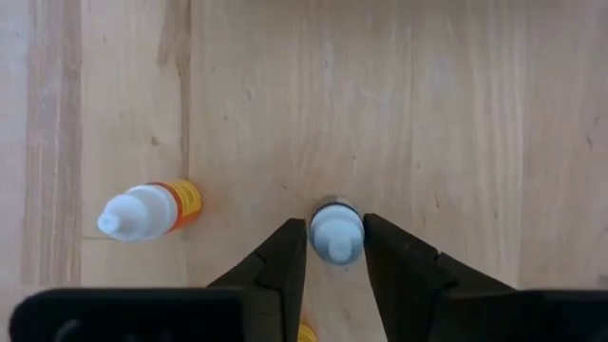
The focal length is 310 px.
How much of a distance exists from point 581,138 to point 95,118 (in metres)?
0.203

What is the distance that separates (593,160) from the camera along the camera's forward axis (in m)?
0.125

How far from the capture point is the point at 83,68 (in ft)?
0.422

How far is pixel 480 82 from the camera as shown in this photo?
0.125 meters

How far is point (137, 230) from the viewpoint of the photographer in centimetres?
8.9

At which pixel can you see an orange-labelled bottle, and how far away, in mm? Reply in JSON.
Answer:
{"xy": [147, 211], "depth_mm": 91}

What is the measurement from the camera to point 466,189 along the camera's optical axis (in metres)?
0.126

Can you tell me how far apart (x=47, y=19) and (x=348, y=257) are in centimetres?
15.7

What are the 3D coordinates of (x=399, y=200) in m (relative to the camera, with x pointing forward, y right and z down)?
(0.126, 0.038, 0.012)

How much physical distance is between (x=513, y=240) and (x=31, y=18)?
22.3 cm

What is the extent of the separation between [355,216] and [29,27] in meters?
0.156

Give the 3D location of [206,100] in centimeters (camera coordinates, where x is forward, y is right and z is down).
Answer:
(12.7, -4.2, -3.0)

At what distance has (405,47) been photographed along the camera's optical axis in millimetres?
126

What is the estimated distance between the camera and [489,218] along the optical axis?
0.126m

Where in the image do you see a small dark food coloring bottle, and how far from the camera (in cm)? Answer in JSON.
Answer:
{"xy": [334, 233], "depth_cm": 9.0}

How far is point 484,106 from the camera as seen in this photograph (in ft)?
0.411
